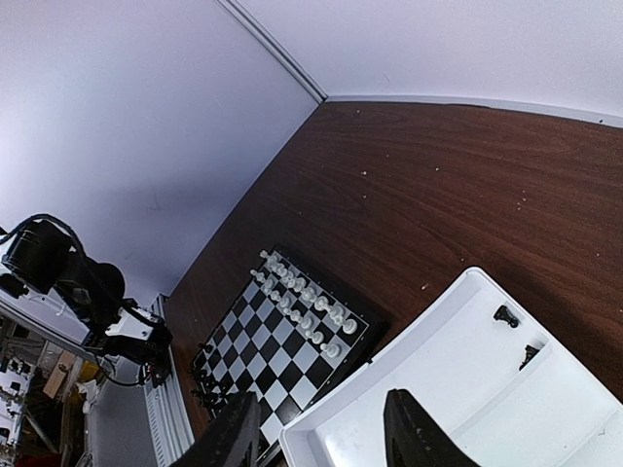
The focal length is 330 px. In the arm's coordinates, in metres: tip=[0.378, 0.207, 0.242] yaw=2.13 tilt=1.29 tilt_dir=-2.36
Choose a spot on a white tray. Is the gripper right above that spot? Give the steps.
White tray: at (546, 413)
Spot straight below the gripper: (481, 443)
Offset right in the image ≈ 0.060 m
Offset up in the image ≈ 0.007 m
Image right, in the arm's axes = (cos(yaw), sin(yaw)) = (cos(2.13), sin(2.13)) = (-0.531, 0.848)
Image up, in the arm's axes = (-sin(yaw), cos(yaw)) = (-0.848, -0.531)
Move = offset right * image right + offset up * image up = 0.060 * (-0.531, 0.848) + 0.007 * (-0.848, -0.531) = (-0.038, 0.047) m
New position = tip + move = (0.378, 0.207) + (-0.038, 0.047) = (0.340, 0.254) m
Distance to move = sqrt((-0.038)^2 + 0.047^2) = 0.060 m
Lined up (within 0.02 m)? 0.060 >= 0.02, so no
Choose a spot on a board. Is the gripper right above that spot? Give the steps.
Board: at (258, 350)
Spot straight below the gripper: (481, 443)
Offset right in the image ≈ -0.271 m
Offset up in the image ≈ 0.173 m
Image right, in the arm's axes = (cos(yaw), sin(yaw)) = (cos(2.13), sin(2.13)) = (-0.531, 0.848)
Image up, in the arm's axes = (-sin(yaw), cos(yaw)) = (-0.848, -0.531)
Move = offset right * image right + offset up * image up = -0.271 * (-0.531, 0.848) + 0.173 * (-0.848, -0.531) = (-0.003, -0.322) m
New position = tip + move = (0.378, 0.207) + (-0.003, -0.322) = (0.375, -0.115) m
Distance to move = sqrt((-0.003)^2 + (-0.322)^2) = 0.322 m
Lined up (within 0.02 m)? 0.322 >= 0.02, so no
